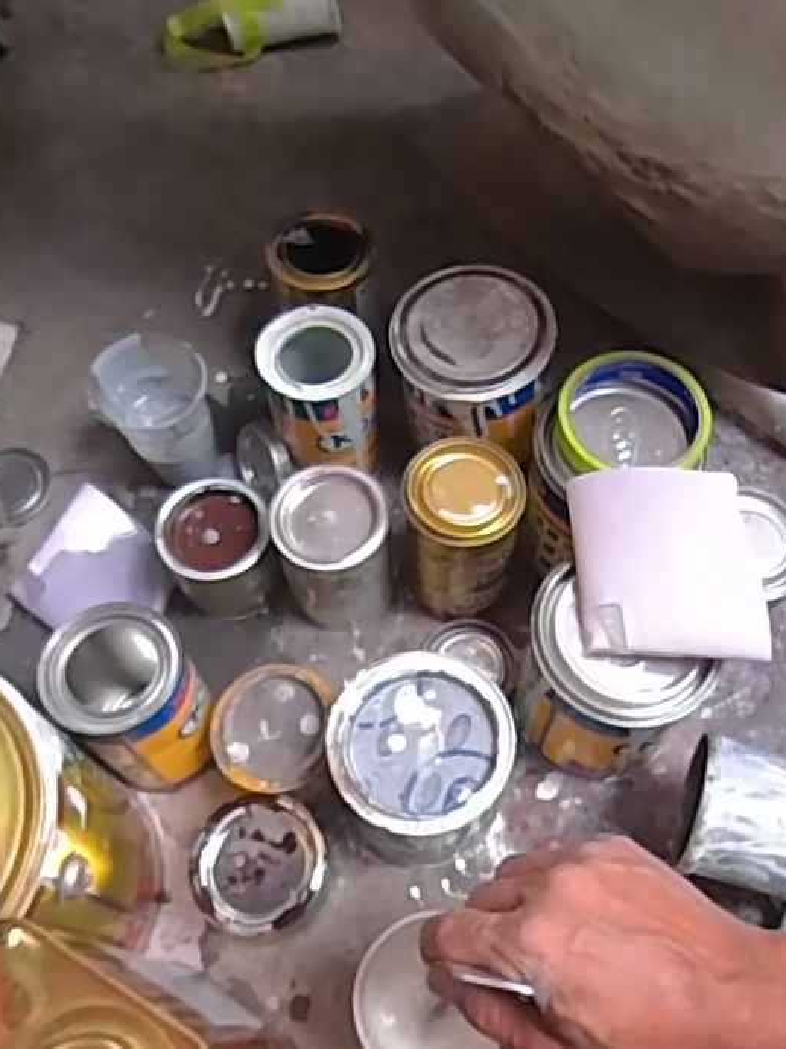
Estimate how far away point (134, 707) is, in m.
0.519
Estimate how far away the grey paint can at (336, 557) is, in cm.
62.2
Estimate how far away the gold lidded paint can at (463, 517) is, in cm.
60.9
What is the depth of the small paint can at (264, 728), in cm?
58.1
